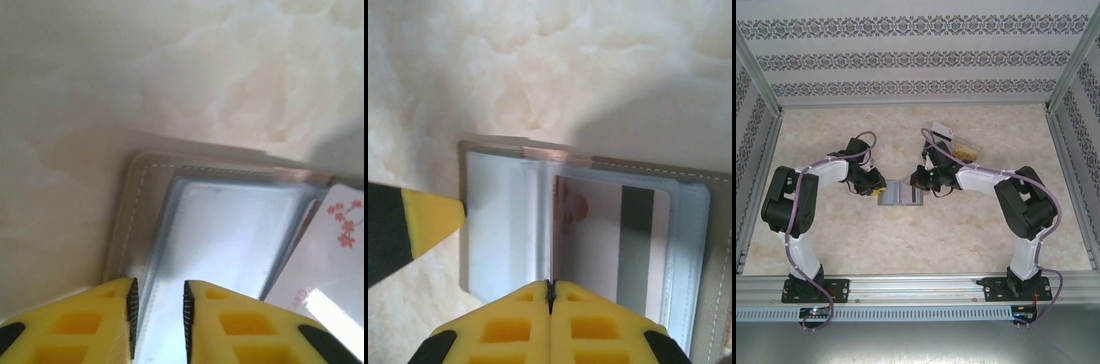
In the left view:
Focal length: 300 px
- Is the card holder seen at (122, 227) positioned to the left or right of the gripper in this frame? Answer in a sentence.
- The card holder seen at (122, 227) lies to the gripper's left.
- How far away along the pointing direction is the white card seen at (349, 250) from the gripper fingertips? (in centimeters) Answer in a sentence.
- The fingertips would come level with the white card seen at (349, 250) after a forward move of 2.6 centimeters.
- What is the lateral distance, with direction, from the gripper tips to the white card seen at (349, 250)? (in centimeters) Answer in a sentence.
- The TCP must translate sideways to align with the white card seen at (349, 250), by 7.6 centimeters right.
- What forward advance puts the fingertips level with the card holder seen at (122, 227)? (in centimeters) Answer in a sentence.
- Counting only the direction the gripper points, the card holder seen at (122, 227) is ahead of the jaw tips by 0.5 centimeters.
